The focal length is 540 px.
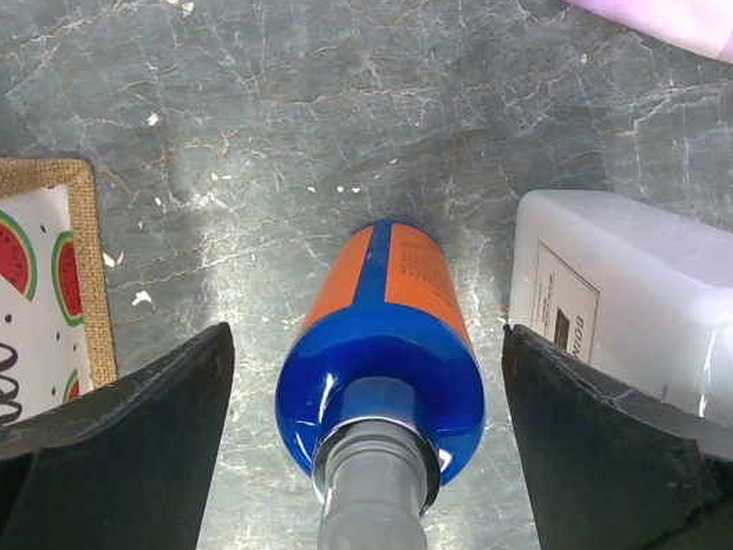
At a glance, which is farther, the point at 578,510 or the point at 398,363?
the point at 398,363

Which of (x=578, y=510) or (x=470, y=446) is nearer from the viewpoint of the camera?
(x=578, y=510)

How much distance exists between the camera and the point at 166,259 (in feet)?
0.90

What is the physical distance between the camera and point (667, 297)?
0.11 metres

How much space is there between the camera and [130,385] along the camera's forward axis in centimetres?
10.1

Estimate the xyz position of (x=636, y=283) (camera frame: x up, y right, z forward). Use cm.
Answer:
(-0.2, 6.1, 12.0)

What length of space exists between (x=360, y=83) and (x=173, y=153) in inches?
3.74

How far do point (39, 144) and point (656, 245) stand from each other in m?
0.27

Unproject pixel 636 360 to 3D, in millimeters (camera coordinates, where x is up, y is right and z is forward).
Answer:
(-19, 59, 117)

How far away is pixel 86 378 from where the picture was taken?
0.921ft

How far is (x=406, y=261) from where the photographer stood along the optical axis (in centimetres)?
18.0

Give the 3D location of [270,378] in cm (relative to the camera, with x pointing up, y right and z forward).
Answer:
(-5.5, -5.1, 28.8)

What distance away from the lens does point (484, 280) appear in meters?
0.27

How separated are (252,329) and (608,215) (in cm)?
17.9

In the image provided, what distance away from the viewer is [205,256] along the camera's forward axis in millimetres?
273

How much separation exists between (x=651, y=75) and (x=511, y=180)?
74 millimetres

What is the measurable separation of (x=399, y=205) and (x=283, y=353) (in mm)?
99

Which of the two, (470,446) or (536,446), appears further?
(470,446)

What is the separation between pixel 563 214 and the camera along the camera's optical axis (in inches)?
7.47

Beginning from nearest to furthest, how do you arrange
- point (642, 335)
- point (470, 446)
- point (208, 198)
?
point (642, 335) → point (470, 446) → point (208, 198)

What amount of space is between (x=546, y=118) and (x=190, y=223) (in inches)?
6.93

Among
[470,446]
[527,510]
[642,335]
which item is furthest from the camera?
[527,510]

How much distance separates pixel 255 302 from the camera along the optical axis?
27.7 cm
